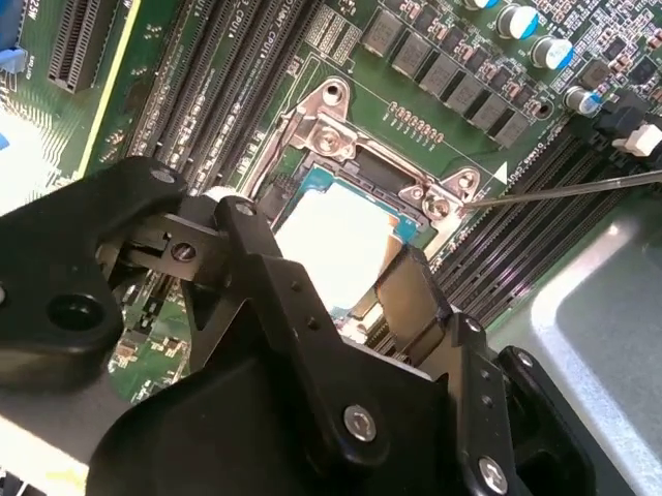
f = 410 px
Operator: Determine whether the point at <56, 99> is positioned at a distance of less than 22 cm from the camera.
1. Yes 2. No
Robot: 1. Yes
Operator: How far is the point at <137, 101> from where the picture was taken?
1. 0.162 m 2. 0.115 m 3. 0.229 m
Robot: 2. 0.115 m
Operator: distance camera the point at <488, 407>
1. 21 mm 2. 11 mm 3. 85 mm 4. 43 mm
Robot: 3. 85 mm
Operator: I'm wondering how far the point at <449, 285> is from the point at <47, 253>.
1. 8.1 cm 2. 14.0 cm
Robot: 2. 14.0 cm
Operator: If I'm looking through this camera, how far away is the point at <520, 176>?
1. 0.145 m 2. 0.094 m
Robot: 1. 0.145 m
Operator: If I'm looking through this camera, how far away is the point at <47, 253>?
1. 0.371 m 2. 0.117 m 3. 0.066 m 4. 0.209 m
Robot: 3. 0.066 m
